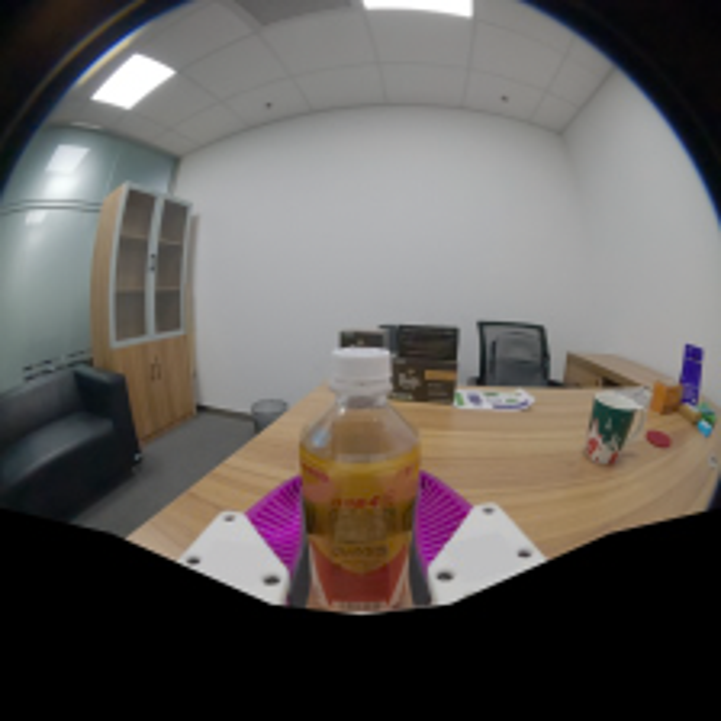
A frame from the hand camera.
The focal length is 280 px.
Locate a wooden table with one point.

(532,452)

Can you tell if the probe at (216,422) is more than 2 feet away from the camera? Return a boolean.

Not in this picture

